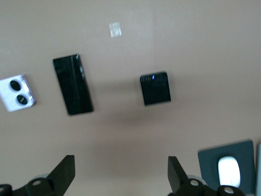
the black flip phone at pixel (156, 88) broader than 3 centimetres yes
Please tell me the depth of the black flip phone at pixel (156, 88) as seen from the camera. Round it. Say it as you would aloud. forty-one centimetres
